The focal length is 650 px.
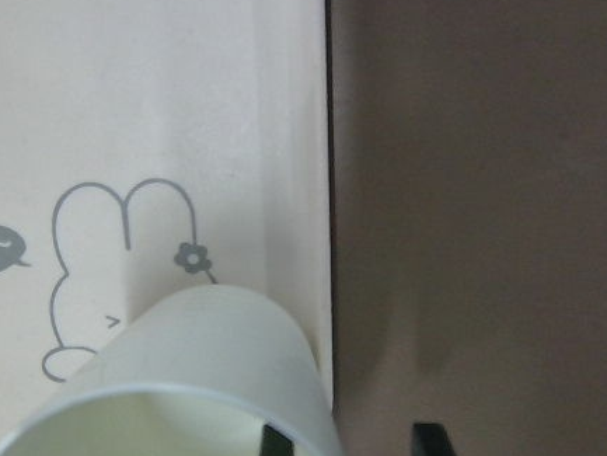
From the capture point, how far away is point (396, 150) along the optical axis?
18.6cm

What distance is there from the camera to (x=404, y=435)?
0.210m

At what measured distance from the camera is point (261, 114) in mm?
182

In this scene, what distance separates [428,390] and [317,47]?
0.111 m

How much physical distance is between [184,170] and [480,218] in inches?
3.44

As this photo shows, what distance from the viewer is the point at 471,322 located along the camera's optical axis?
199 mm

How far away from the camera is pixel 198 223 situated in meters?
0.191

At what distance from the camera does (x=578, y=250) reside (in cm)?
19.3

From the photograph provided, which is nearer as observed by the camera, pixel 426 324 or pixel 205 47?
pixel 205 47

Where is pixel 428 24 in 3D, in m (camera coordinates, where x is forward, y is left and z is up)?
(0.177, -0.034, 0.055)

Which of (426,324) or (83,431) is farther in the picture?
(426,324)

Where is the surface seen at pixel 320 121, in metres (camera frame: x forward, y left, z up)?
(0.182, -0.005, 0.030)

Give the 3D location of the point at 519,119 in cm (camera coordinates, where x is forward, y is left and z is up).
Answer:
(18.3, -6.1, 3.1)

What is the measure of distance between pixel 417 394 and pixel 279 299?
0.054 metres

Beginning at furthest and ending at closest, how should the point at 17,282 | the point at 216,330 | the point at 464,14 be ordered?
the point at 17,282, the point at 464,14, the point at 216,330

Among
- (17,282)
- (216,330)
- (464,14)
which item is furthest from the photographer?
(17,282)

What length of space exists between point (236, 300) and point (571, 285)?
0.332 feet

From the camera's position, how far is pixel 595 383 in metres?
0.204

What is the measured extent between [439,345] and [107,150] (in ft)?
0.379

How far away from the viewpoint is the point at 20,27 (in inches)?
6.97

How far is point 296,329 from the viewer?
0.187 m

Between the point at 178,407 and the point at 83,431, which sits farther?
the point at 178,407

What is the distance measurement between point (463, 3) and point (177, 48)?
0.258 feet
